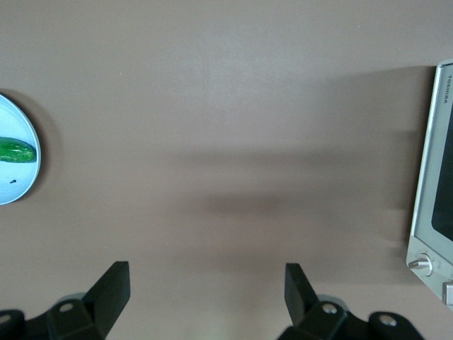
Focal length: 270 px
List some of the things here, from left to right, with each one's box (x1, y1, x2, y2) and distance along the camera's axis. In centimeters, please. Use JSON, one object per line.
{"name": "green cucumber", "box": [0, 137, 37, 163], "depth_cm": 49.8}
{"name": "light blue plate", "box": [0, 95, 41, 205], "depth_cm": 54.2}
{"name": "silver microwave oven", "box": [406, 60, 453, 310], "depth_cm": 44.7}

